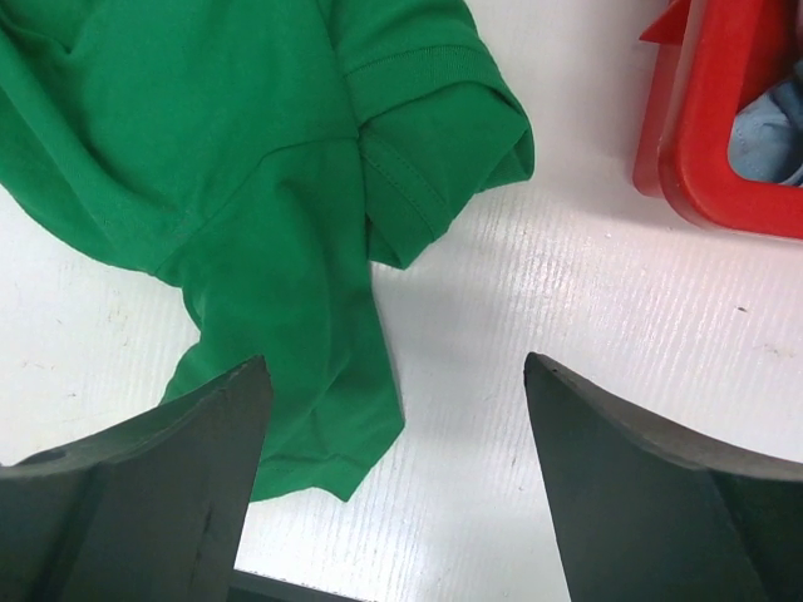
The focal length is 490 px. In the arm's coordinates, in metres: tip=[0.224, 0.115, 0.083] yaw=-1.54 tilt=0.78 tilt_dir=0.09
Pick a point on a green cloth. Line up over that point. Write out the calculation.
Green cloth: pixel (239, 151)
Going straight down, the gripper lands at: (410, 330)
Offset right in the picture ≈ -0.059 m
Offset up in the picture ≈ 0.071 m
Picture right, in the arm's axes = (cos(yaw), sin(yaw)) = (cos(-1.54), sin(-1.54)) = (0.031, -1.000)
Picture up, in the arm's axes = (-sin(yaw), cos(yaw)) = (1.000, 0.031)
Move = offset right × picture right + offset up × picture up = -0.059 × (0.031, -1.000) + 0.071 × (1.000, 0.031) = (0.069, 0.061) m
Target = tip + move = (0.224, 0.115) + (0.069, 0.061) = (0.293, 0.176) m
Length of the move = √(0.069² + 0.061²) = 0.092 m
Lined up to begin with (within 0.02 m)? 0.092 ≥ 0.02, so no
